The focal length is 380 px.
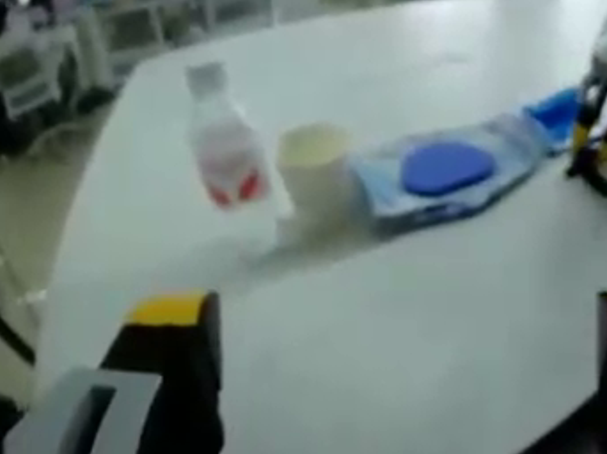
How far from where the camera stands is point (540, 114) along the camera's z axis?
1.224ft

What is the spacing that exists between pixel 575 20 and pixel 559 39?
29.6cm

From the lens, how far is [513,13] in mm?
881

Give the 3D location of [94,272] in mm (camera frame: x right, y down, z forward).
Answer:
(-232, 61, 369)

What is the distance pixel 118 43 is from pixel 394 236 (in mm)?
2604

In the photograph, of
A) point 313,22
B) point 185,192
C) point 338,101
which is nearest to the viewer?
point 185,192

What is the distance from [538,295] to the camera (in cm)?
25.1

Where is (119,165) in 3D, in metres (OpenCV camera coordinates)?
(-0.289, -0.075, 0.533)

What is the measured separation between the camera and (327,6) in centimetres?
313.8

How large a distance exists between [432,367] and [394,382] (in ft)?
0.089

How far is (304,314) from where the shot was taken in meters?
0.296

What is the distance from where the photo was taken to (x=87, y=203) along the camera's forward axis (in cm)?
47.1

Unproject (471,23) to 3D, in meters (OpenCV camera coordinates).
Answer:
(0.432, -0.535, 0.822)

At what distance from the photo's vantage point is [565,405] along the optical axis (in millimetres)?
185

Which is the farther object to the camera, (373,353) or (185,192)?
(185,192)

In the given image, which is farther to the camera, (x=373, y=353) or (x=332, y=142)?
(x=332, y=142)

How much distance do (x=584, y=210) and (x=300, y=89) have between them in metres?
0.492

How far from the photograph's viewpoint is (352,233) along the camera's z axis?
35.1 cm

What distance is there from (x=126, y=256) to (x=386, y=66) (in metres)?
0.556

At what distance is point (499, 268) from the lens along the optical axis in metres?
0.281

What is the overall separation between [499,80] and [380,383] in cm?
53.6

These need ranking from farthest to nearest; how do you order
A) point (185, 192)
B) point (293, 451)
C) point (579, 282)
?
1. point (185, 192)
2. point (579, 282)
3. point (293, 451)

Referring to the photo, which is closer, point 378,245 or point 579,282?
point 579,282
